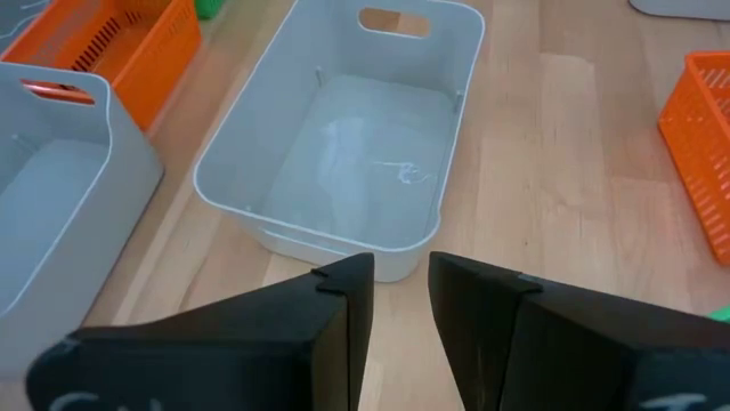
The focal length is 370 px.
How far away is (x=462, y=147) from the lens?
0.31 meters

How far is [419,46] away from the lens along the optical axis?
12.18 inches

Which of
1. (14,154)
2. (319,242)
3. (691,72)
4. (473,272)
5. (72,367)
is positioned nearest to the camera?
(72,367)

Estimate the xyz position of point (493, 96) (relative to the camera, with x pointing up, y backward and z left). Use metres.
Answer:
(0.102, -0.333, -0.113)

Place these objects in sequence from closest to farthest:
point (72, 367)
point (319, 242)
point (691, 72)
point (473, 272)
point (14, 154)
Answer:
point (72, 367), point (473, 272), point (319, 242), point (691, 72), point (14, 154)

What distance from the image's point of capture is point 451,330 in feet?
0.29

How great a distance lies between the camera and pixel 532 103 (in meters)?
0.33

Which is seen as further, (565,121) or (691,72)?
(565,121)

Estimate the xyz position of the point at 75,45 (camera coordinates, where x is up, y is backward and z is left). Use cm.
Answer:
(15.5, -34.3, 27.5)

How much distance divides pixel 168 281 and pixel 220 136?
115 mm

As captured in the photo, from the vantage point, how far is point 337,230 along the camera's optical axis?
275mm

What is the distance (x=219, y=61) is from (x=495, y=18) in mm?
291

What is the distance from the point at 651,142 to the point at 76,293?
437 millimetres

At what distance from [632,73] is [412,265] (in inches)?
11.22

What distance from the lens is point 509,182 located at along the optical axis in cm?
28.8

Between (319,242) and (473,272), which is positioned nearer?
(473,272)

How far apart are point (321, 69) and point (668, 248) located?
11.98 inches

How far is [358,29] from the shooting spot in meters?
0.31

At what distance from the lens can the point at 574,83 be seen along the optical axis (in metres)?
0.34

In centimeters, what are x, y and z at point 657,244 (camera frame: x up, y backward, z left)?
(-2.5, -25.7, -20.3)

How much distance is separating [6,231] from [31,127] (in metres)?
0.09

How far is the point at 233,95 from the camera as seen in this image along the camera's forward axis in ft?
1.15
